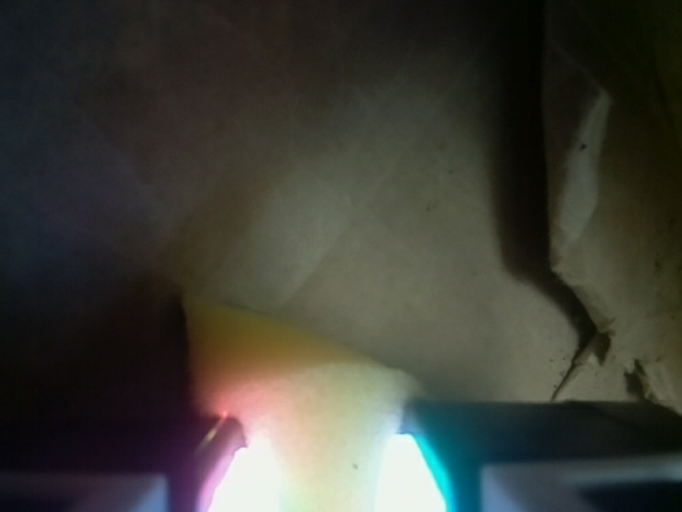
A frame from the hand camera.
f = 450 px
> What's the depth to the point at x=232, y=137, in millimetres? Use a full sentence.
The point at x=232, y=137 is at a depth of 62 mm.
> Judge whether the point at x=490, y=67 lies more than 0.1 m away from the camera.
No
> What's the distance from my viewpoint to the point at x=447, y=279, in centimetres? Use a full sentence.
The depth of the point at x=447, y=279 is 7.4 cm.
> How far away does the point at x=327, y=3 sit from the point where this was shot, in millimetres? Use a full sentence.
The estimated depth of the point at x=327, y=3 from the camera is 65 mm.
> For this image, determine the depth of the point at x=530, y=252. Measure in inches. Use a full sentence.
From the viewpoint of this photo, the point at x=530, y=252 is 3.1 in away.
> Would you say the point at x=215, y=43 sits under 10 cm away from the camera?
Yes
